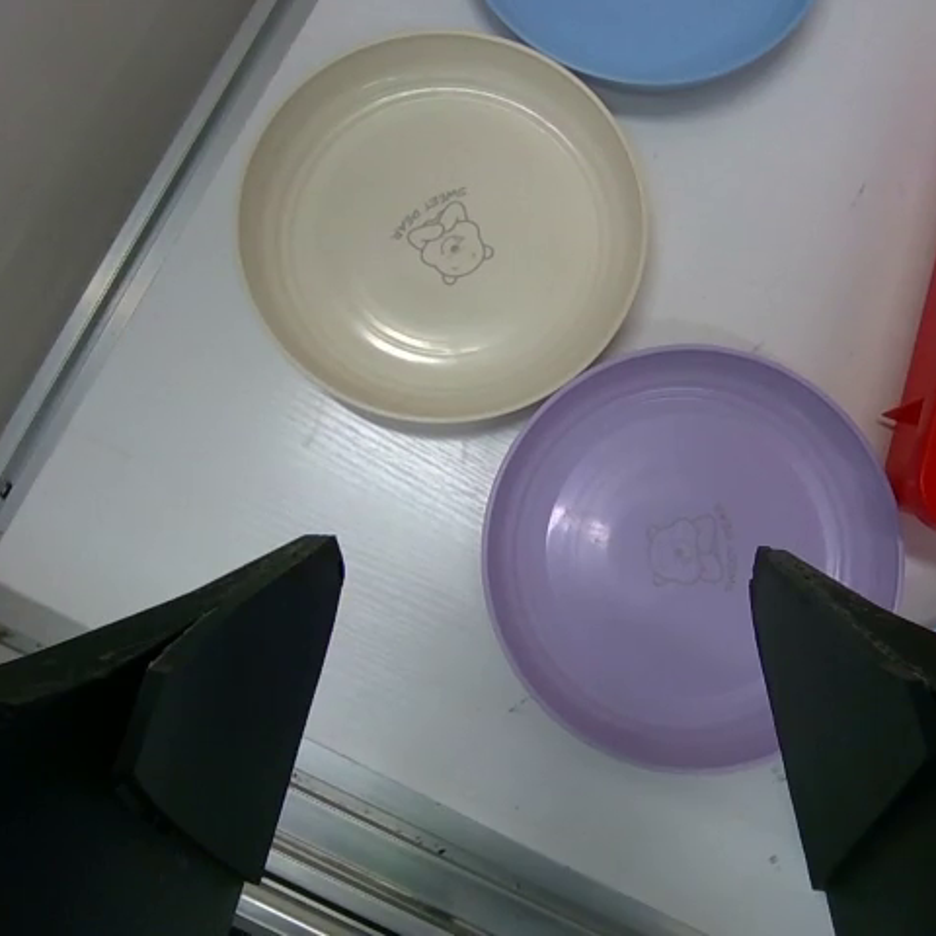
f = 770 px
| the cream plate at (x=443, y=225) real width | 0.202 m |
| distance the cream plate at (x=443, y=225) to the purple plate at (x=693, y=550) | 0.209 m |
